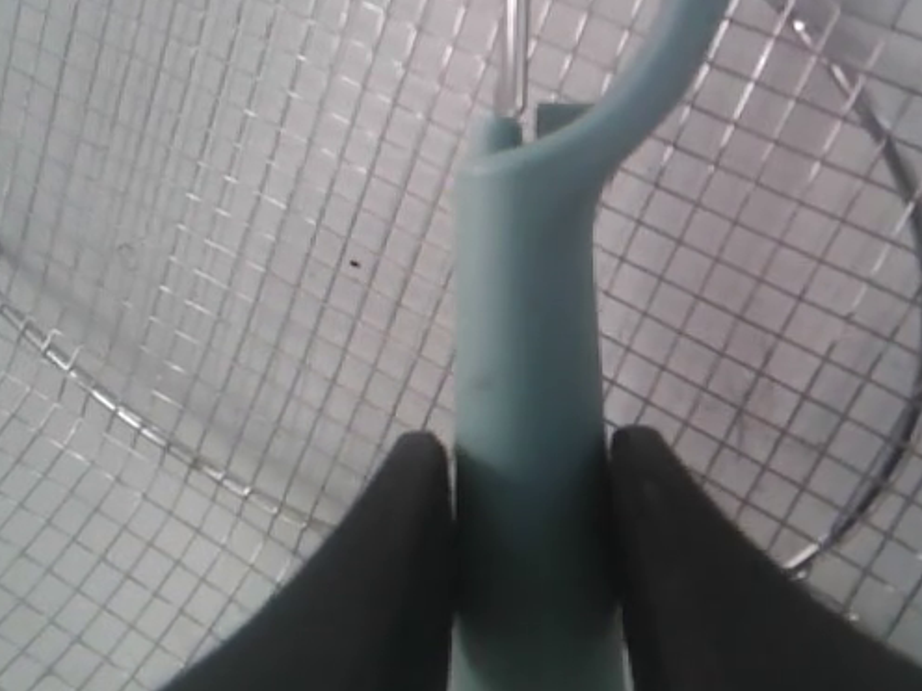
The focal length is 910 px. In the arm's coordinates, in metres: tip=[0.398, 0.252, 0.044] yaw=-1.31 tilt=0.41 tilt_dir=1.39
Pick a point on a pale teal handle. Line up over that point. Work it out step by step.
Pale teal handle: at (540, 682)
Spot straight below the gripper: (507, 515)
Gap right in the picture ≈ 0.012 m
Gap up in the picture ≈ -0.007 m
Picture right, in the arm's axes = (cos(yaw), sin(yaw)) = (cos(-1.31), sin(-1.31)) = (0.258, -0.966)
Picture up, in the arm's axes = (-sin(yaw), cos(yaw)) = (0.966, 0.258)
Move = gap right × picture right + gap up × picture up = 0.012 × (0.258, -0.966) + (-0.007) × (0.966, 0.258) = (-0.004, -0.013) m
Target = tip + move = (0.398, 0.252) + (-0.004, -0.013) = (0.394, 0.239) m
Length of the move = √((-0.004)² + (-0.013)²) = 0.014 m
Lined up to begin with (within 0.02 m)? 0.014 < 0.02, so yes
